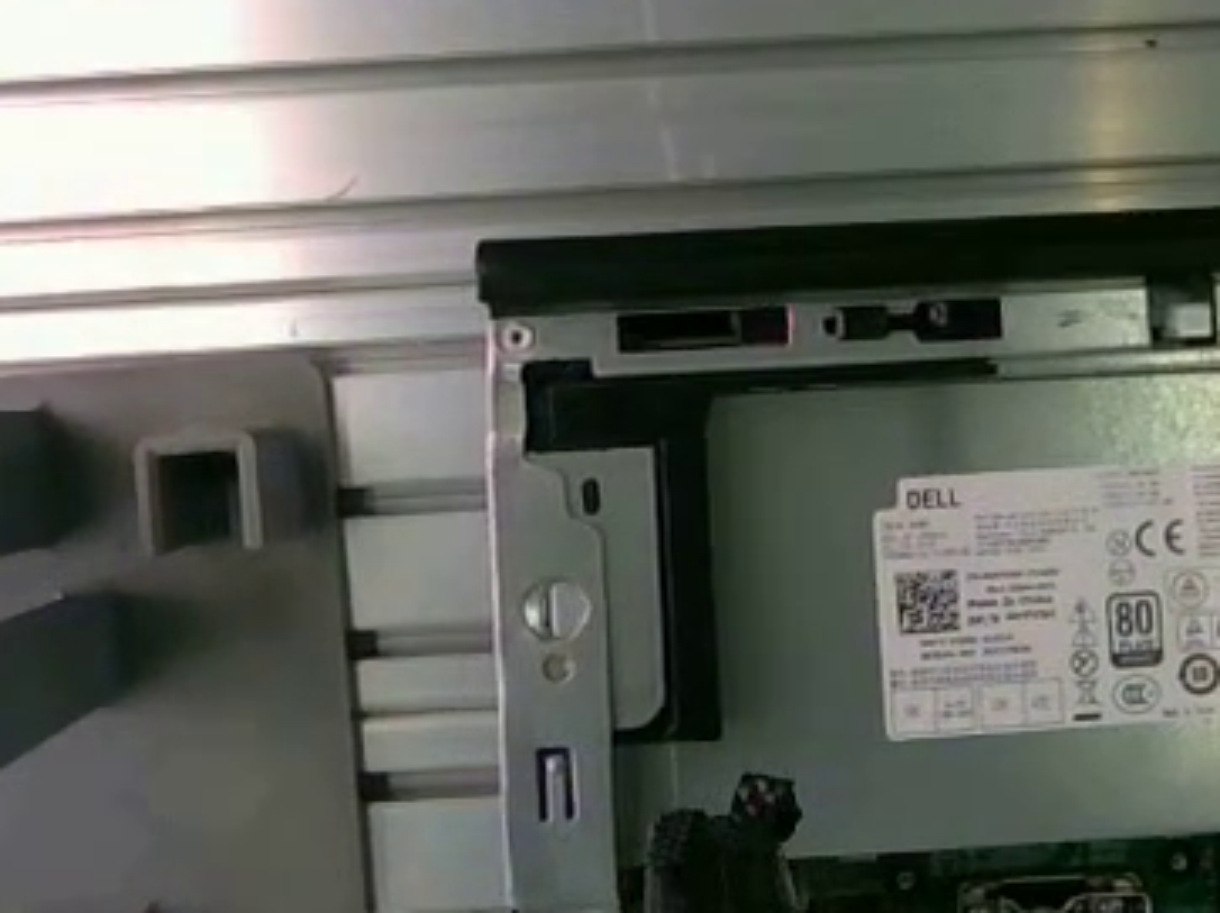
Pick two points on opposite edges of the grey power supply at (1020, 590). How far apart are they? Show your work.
Real size ≈ 7.4 cm
Opposite edges: (1008, 382), (1035, 839)
Apparent size = sqrt((1035 - 1008)^2 + (839 - 382)^2) = 458 px
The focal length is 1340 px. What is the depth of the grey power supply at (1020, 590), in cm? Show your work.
Distance = focal length * real size / apparent size = 1340 * 7.4 / 458 = 21.7 cm
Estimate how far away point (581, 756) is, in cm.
20.1
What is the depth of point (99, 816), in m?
0.361
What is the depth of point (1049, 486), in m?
0.216
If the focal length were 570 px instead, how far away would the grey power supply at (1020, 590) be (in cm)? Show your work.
Distance = focal length * real size / apparent size = 570 * 7.4 / 458 = 9.2 cm
